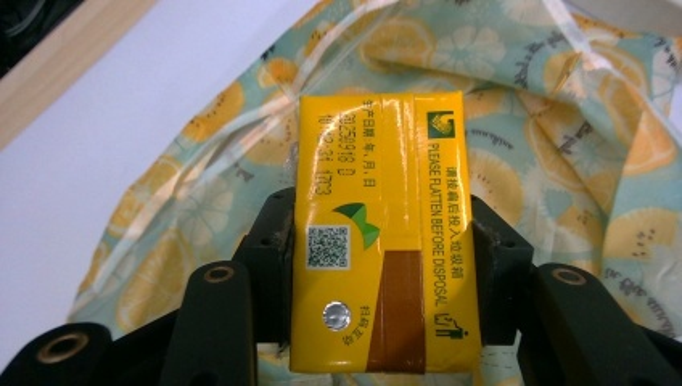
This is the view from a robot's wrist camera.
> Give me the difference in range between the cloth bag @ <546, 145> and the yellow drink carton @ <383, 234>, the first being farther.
Depth difference is 0.084 meters.
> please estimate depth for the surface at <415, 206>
Around 0.085 meters.
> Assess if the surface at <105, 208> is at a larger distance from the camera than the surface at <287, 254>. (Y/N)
Y
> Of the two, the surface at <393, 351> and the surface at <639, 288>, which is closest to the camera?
The surface at <393, 351> is the nearer one.
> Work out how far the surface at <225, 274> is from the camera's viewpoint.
The surface at <225, 274> sits about 0.070 meters away.
